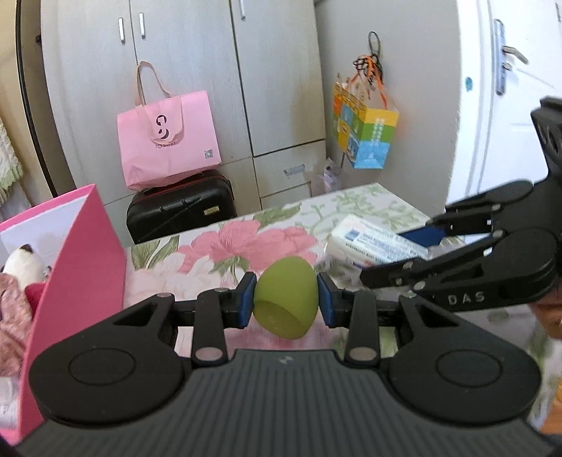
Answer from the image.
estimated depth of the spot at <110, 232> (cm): 26.9
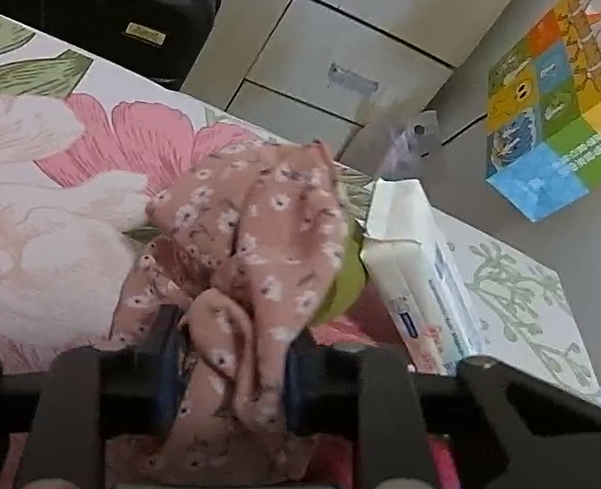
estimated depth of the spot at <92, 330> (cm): 16.9
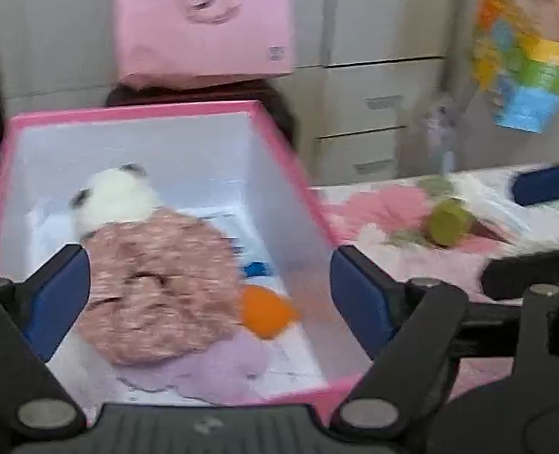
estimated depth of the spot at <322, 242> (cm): 34.0
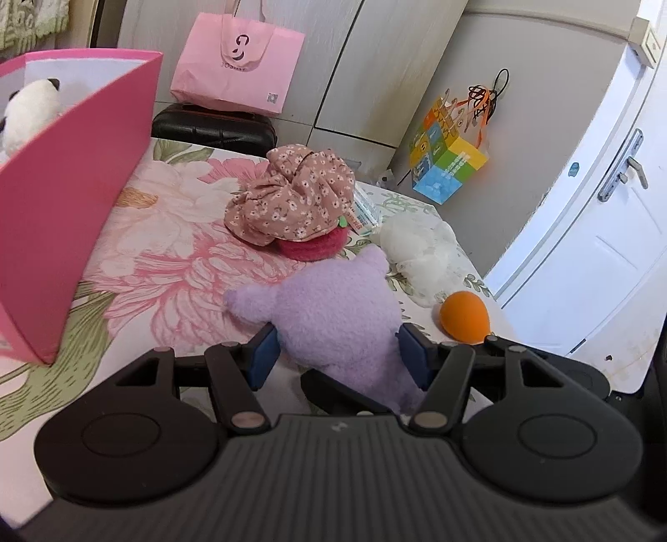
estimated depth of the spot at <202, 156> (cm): 31.7
